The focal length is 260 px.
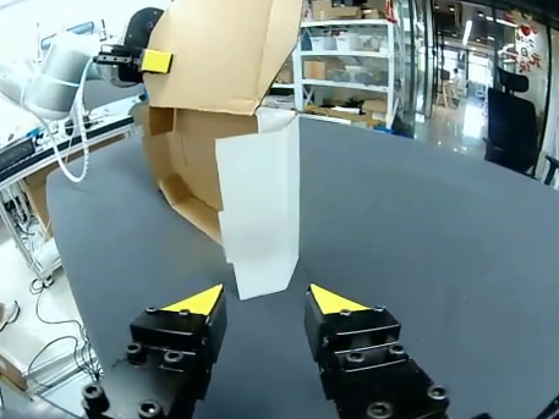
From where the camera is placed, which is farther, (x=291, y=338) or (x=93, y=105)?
(x=93, y=105)

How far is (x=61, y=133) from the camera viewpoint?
3.589 ft

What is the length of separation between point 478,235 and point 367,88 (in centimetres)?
250.7

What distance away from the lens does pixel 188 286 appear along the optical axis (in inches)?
8.35

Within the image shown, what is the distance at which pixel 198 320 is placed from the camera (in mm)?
82

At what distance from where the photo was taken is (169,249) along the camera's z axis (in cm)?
25.4

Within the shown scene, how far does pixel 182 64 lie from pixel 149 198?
223mm

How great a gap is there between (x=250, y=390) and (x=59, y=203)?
0.473m

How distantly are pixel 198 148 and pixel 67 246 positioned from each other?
22.4cm

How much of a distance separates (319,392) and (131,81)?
1.317 feet

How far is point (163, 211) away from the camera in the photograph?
321 mm

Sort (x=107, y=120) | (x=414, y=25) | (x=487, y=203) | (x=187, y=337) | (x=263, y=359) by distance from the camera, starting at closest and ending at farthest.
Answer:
(x=187, y=337) → (x=263, y=359) → (x=487, y=203) → (x=107, y=120) → (x=414, y=25)

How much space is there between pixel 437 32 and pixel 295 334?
6.014m

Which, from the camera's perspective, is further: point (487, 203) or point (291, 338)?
point (487, 203)

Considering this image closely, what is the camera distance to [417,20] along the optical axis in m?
1.814

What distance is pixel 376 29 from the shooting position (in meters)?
2.081

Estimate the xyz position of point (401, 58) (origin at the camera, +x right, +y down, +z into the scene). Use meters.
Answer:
(1.303, -1.561, 2.132)

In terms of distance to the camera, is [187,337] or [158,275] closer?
[187,337]

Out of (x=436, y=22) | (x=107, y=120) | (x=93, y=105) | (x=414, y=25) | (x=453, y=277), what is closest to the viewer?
(x=453, y=277)

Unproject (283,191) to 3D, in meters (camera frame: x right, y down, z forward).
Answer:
(0.002, -0.012, 0.163)

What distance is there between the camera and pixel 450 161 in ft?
1.468

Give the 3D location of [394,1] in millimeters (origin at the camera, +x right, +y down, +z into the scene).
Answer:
(1175, -2026, 1729)

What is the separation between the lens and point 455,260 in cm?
21.8
